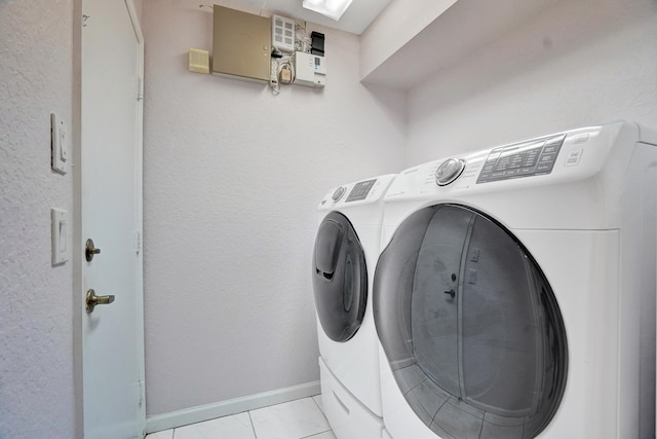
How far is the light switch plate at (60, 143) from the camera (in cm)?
60.4
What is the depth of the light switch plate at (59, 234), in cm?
60.7
